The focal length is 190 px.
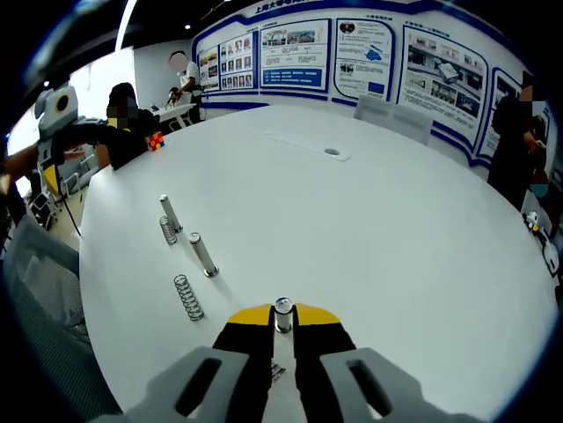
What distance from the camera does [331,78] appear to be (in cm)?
169.8

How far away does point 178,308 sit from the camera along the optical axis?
0.497 ft

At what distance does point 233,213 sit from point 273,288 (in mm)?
129

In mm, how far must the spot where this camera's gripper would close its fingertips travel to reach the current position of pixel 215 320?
81

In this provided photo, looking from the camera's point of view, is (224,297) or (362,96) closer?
(224,297)

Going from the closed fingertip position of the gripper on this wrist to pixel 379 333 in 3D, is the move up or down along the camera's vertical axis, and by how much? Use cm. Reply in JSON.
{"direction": "down", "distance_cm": 4.9}

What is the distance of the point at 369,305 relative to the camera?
16.0 cm

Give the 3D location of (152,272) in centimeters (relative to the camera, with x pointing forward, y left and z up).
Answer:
(17.9, 16.2, -6.7)

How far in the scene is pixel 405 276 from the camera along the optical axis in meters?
0.181

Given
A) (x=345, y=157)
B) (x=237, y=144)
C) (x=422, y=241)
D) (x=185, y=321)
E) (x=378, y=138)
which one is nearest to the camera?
(x=185, y=321)

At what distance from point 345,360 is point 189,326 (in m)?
0.154

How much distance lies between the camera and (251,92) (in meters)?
2.575

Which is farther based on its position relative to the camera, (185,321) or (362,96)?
(362,96)

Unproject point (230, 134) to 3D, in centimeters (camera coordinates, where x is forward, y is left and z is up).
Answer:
(55.3, 17.7, 27.7)

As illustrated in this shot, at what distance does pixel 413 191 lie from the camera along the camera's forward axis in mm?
321

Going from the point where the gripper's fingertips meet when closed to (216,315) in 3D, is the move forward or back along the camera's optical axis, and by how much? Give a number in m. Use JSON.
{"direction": "forward", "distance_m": 0.026}

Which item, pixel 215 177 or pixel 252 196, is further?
pixel 215 177

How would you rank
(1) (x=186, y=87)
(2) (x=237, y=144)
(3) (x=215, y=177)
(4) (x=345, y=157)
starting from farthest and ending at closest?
(1) (x=186, y=87)
(2) (x=237, y=144)
(4) (x=345, y=157)
(3) (x=215, y=177)

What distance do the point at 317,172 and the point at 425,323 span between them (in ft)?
1.030

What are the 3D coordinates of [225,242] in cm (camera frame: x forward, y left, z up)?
(22.1, 7.3, -3.1)

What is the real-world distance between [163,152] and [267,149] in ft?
1.175

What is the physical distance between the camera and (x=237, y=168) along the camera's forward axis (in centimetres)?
36.4

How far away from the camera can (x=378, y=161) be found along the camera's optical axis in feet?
1.372

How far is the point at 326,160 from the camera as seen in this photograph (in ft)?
1.307

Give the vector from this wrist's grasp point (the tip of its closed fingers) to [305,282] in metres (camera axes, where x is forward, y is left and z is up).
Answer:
(0.057, -0.018, -0.005)

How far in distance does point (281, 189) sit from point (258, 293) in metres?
0.184

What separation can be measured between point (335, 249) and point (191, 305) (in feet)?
0.567
